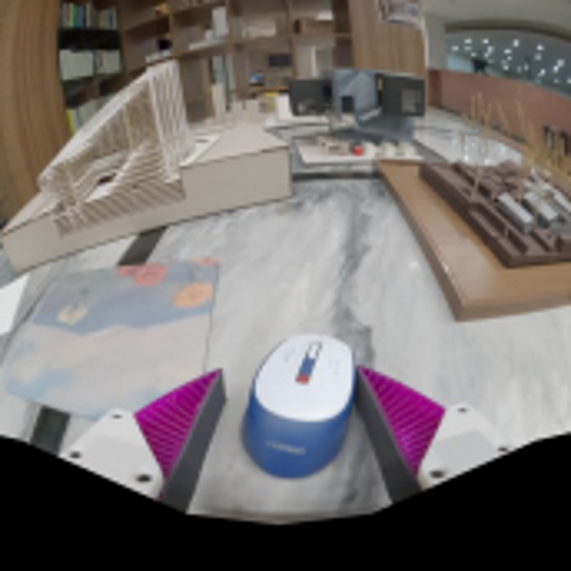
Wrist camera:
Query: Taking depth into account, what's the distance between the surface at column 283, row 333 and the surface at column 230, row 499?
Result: Around 145 millimeters.
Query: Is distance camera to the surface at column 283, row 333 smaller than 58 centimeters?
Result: Yes
